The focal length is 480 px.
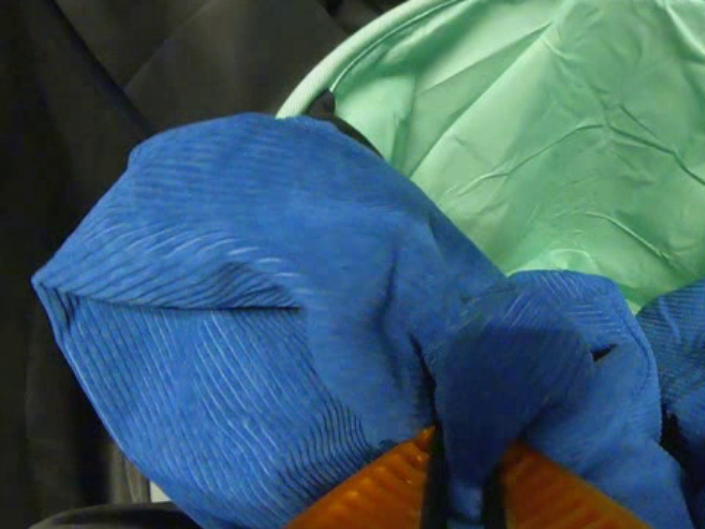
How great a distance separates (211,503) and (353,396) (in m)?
0.059

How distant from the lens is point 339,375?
0.434ft

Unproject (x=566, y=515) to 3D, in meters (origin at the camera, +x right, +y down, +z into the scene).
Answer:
(0.042, 0.065, 0.082)

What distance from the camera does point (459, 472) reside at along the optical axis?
114 millimetres

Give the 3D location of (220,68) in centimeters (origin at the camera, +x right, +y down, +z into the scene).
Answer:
(-23.6, -35.5, 69.6)

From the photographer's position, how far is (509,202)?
343 millimetres

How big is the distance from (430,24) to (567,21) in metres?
0.097

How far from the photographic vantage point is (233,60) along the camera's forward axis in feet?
2.297

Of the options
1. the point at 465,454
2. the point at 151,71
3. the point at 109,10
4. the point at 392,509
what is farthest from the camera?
the point at 151,71

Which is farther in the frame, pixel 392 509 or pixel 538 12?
pixel 538 12

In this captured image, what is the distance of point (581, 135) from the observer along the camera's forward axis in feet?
0.998

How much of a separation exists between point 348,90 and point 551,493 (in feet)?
0.663

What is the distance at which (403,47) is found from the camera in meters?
0.217

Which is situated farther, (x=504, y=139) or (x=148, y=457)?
(x=504, y=139)

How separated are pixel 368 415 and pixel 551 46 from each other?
0.860 feet

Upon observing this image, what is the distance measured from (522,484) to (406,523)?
32mm

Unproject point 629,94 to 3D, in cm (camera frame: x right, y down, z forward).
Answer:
(19.2, -13.7, 26.9)

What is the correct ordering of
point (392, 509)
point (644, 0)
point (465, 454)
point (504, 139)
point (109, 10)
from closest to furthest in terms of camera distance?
1. point (392, 509)
2. point (465, 454)
3. point (644, 0)
4. point (504, 139)
5. point (109, 10)

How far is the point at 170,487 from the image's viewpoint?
0.120m

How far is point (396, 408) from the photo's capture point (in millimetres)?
134

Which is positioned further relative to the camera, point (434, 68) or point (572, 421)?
point (434, 68)

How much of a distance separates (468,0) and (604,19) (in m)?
0.098

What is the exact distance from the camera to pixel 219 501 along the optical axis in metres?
0.117
